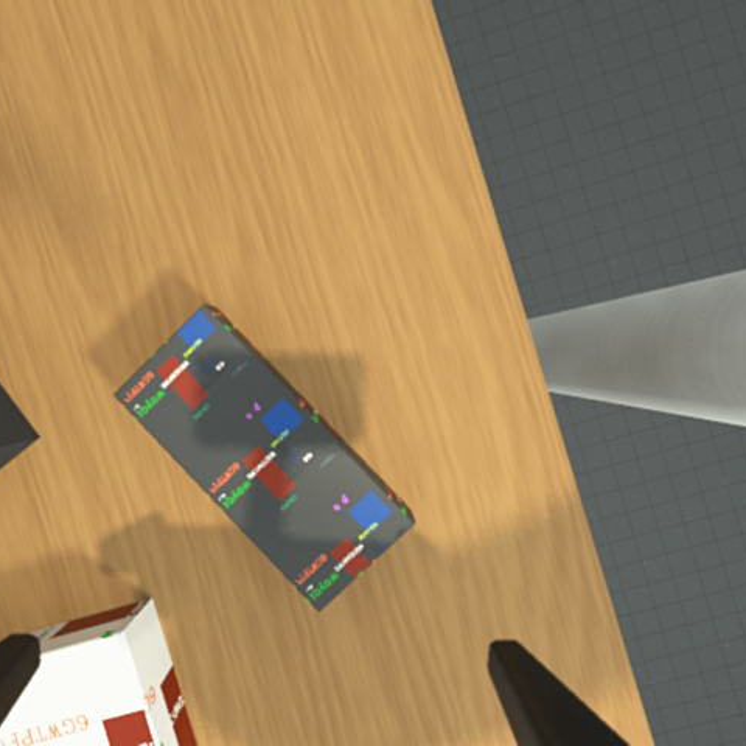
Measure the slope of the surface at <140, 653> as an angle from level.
90 deg
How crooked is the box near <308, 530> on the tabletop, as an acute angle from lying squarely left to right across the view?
46 deg
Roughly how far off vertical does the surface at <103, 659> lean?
90 deg
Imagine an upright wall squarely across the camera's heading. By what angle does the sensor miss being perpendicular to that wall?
2 deg
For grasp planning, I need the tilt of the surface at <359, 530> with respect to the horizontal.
0 deg
